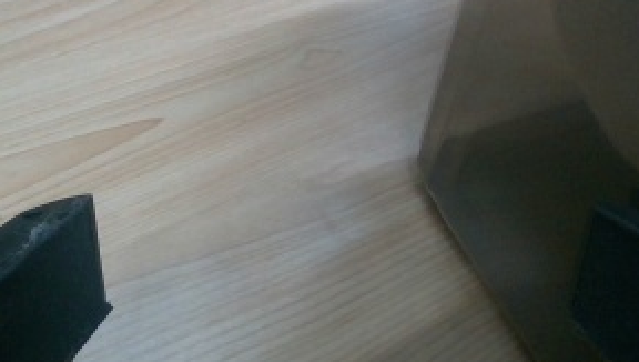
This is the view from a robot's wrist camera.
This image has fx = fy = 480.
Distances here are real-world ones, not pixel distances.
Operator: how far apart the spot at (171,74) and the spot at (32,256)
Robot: ~14.2cm
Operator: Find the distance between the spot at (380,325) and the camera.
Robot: It's 14.5cm away.
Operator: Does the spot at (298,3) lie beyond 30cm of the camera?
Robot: nope
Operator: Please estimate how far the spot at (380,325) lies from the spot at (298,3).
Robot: It comes to 15.9cm.
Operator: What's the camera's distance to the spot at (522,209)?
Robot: 11.7cm, roughly.
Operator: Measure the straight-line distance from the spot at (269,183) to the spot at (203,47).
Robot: They're about 7.8cm apart.
